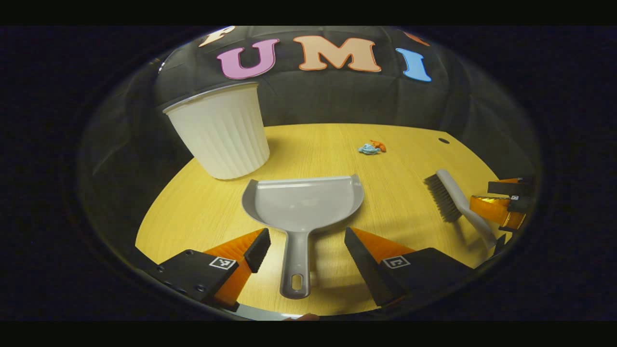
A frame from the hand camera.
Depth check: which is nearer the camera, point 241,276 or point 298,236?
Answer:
Point 241,276.
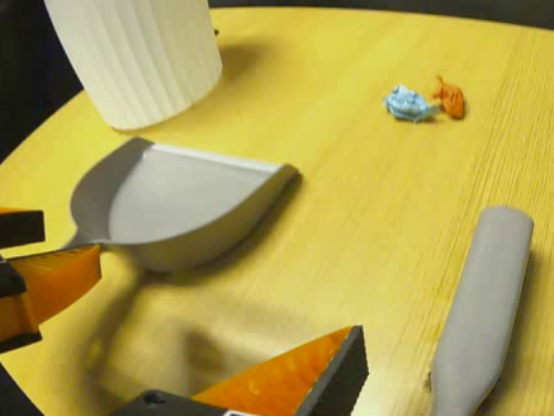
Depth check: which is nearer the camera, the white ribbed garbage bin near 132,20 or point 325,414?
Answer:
Point 325,414.
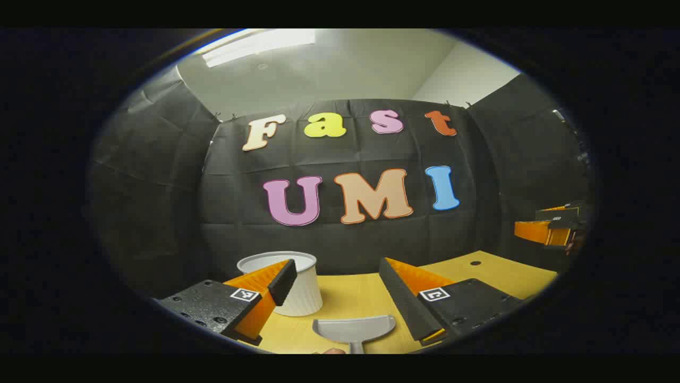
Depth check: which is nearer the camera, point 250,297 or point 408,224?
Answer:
Point 250,297.
